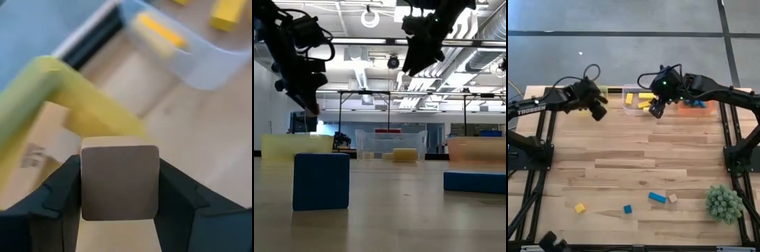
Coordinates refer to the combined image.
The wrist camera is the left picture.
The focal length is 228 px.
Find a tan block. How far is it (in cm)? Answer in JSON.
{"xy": [119, 180], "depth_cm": 8.6}
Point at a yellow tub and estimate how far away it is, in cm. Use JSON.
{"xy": [37, 111], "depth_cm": 25.3}
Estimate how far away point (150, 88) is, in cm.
24.6
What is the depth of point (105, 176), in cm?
8.6
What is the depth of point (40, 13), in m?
1.455
